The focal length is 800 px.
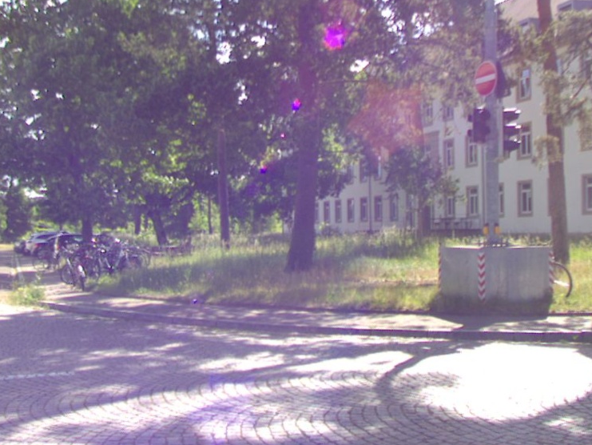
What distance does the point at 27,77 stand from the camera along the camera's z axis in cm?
2815

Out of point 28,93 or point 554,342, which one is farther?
point 28,93

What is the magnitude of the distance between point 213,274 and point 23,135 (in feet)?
46.0

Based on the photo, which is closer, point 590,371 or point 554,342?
point 590,371

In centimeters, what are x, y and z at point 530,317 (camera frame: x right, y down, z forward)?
(368, 147, 1309)

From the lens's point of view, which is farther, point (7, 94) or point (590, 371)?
point (7, 94)

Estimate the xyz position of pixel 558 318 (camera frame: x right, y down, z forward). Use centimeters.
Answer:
(406, 146, 1289)

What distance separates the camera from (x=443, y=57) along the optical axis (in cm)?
2158

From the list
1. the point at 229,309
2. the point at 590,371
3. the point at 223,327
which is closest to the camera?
the point at 590,371

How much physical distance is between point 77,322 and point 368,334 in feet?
16.9

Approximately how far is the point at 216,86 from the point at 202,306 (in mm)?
4161

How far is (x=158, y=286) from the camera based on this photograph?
18.6 meters

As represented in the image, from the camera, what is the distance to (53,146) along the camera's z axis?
29041mm

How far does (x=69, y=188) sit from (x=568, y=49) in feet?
65.4

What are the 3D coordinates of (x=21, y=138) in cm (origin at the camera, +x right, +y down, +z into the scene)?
(-1170, -347, 3291)

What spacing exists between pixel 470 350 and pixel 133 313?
6746 mm

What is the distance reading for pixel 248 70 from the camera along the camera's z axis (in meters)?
16.6

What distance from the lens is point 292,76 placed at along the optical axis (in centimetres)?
1687

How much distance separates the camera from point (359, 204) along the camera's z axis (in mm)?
74585

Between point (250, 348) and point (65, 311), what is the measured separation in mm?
6997

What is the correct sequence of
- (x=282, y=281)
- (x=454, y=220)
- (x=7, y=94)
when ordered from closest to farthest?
(x=282, y=281) → (x=7, y=94) → (x=454, y=220)

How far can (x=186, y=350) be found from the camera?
9942 mm

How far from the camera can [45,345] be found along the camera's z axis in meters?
10.5
